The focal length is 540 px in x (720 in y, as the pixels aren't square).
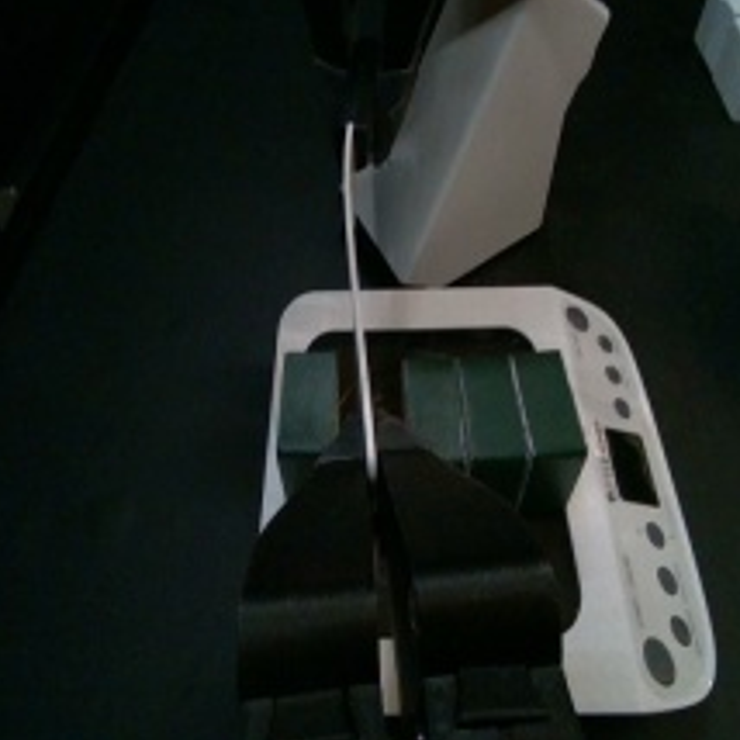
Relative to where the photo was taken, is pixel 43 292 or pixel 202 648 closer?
pixel 202 648

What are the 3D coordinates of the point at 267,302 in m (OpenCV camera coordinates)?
(-0.064, -0.032, 0.334)

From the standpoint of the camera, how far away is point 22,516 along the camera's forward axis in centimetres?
27.0

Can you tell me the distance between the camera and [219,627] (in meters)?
0.241

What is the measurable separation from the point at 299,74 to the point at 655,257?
307 millimetres

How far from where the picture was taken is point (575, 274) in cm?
34.4

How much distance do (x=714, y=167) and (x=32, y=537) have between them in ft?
1.542

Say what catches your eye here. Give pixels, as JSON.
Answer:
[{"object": "thin knife", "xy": [357, 288]}, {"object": "sushi roll", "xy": [440, 416]}, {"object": "white holder", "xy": [489, 77]}, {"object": "white board", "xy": [627, 492]}]

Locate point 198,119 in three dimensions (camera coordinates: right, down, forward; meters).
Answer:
(-0.144, -0.158, 0.442)

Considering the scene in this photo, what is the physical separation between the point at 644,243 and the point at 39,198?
0.423 meters

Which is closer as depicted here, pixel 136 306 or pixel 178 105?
pixel 136 306

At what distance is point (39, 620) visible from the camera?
0.244 metres

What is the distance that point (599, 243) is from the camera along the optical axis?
1.175 feet

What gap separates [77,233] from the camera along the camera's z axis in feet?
1.234

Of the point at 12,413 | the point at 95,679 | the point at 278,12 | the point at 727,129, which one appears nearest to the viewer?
the point at 95,679

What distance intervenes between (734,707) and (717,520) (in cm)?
6.5

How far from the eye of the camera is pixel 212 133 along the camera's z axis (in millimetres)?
430

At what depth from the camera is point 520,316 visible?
28.8 centimetres
